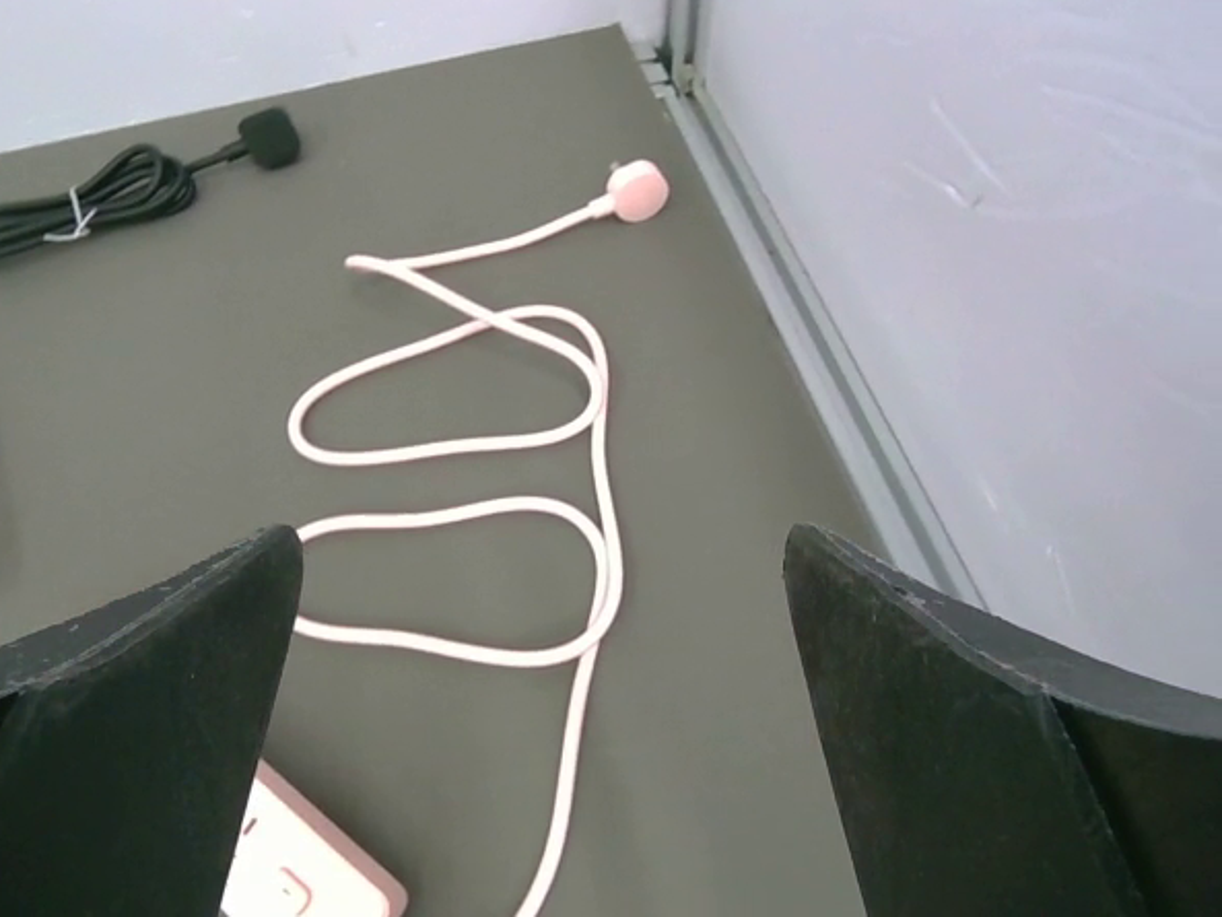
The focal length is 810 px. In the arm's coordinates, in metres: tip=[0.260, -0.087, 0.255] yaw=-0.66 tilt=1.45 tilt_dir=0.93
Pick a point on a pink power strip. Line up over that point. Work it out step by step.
Pink power strip: at (299, 866)
Going straight down, the gripper lands at: (588, 779)
Offset right in the picture: about -0.114 m
Offset up in the picture: about -0.038 m
Picture right, in the arm's axes = (cos(yaw), sin(yaw)) = (cos(-0.66), sin(-0.66)) = (0.790, -0.613)
Picture up, in the arm's axes = (-sin(yaw), cos(yaw)) = (0.613, 0.790)
Move = offset right * picture right + offset up * picture up = -0.114 * (0.790, -0.613) + (-0.038) * (0.613, 0.790) = (-0.113, 0.040) m
Goal = tip + move = (0.260, -0.087) + (-0.113, 0.040) = (0.147, -0.047) m
Length of the move = sqrt((-0.113)^2 + 0.040^2) = 0.120 m
Lined up before moving (within 0.02 m)? 0.120 >= 0.02, so no
